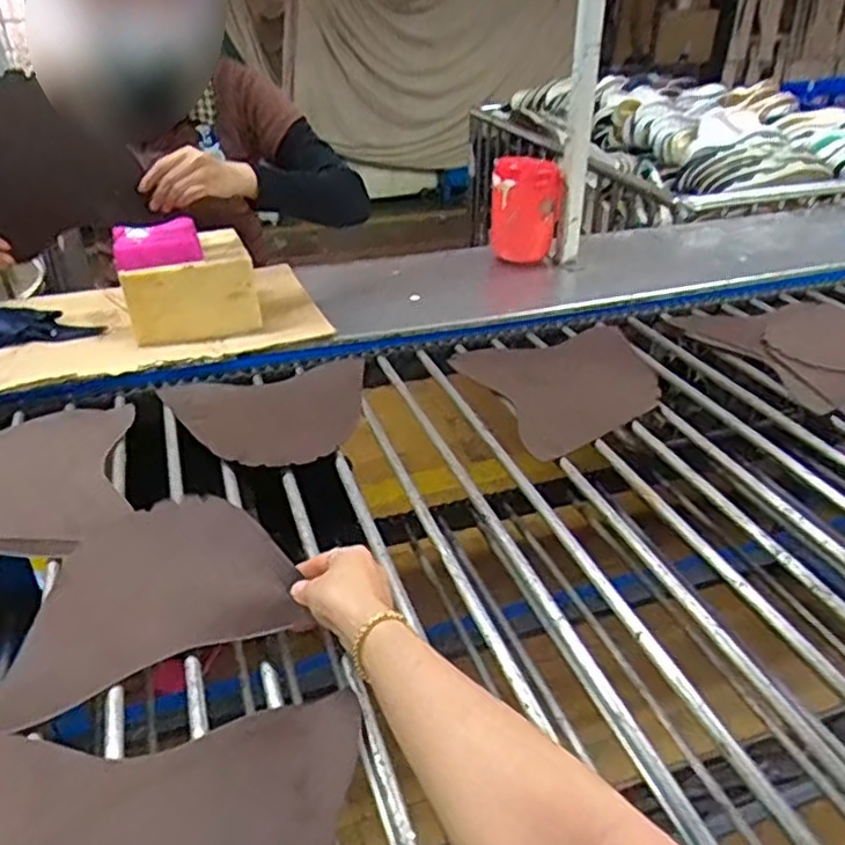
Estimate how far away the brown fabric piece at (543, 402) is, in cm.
97.1
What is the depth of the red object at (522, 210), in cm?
128.6
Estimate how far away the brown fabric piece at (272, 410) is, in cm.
89.9
